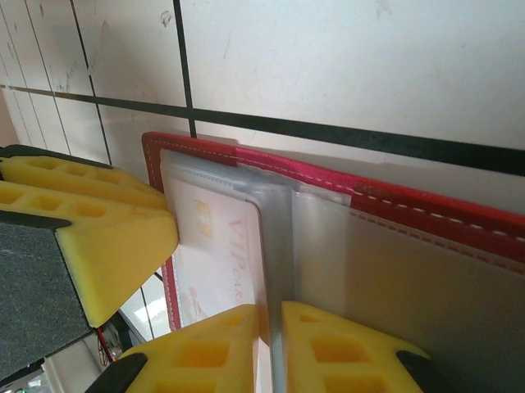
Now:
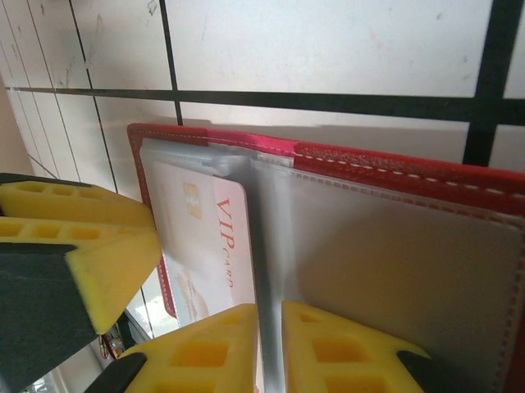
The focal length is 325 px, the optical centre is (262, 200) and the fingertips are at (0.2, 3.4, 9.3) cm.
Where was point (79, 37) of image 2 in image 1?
[82, 42]
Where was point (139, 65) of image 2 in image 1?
[149, 77]
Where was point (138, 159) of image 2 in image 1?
[153, 170]
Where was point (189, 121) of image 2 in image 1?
[212, 138]
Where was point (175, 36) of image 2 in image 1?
[192, 51]
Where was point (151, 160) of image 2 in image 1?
[167, 174]
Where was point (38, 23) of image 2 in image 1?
[36, 24]
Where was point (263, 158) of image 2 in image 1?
[307, 190]
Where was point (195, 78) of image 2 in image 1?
[215, 97]
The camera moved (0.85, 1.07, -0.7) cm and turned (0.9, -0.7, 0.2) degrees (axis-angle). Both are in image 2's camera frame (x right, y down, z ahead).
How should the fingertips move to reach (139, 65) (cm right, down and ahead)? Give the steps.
Same point in image 1: (149, 77)
Lens distortion: small
With the camera's turn undone = (149, 77) rotated by (-0.9, 0.7, -0.2) degrees = (154, 84)
Parallax in y = 84 - 65 = 19 px
Pixels from centre = 84 - 200 = -116 px
Depth = (focal length * move down - pixels from centre * move ahead) / parallax = (325 * 1.07 - (-116) * (-0.7)) / 19 = (347.75 - 81.2) / 19 = 266.55 / 19 = 14.0 cm
Right of the camera = (x - centre x) * depth / focal length = (139 - 262) * 14.0 / 325 = -5.3 cm
Down from the camera = (y - centre y) * depth / focal length = (65 - 200) * 14.0 / 325 = -5.8 cm
Offset = (right, down, depth) - fingertips = (-5.3, -5.8, 14.0) - (0.2, 3.4, 9.3) = (-5.5, -9.2, 4.7) cm
Between the fingers? no
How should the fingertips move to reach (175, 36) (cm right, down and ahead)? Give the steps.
Same point in image 1: (192, 51)
Lens distortion: small
With the camera's turn undone = (192, 51) rotated by (-0.9, 0.7, -0.2) degrees = (196, 58)
Parallax in y = 58 - 36 = 22 px
Pixels from centre = 58 - 200 = -142 px
Depth = (focal length * move down - pixels from centre * move ahead) / parallax = (325 * 1.07 - (-142) * (-0.7)) / 22 = (347.75 - 99.4) / 22 = 248.35 / 22 = 11.3 cm
Right of the camera = (x - centre x) * depth / focal length = (175 - 262) * 11.3 / 325 = -3.0 cm
Down from the camera = (y - centre y) * depth / focal length = (36 - 200) * 11.3 / 325 = -5.7 cm
Offset = (right, down, depth) - fingertips = (-3.0, -5.7, 11.3) - (0.2, 3.4, 9.3) = (-3.2, -9.1, 2.0) cm
Between the fingers? no
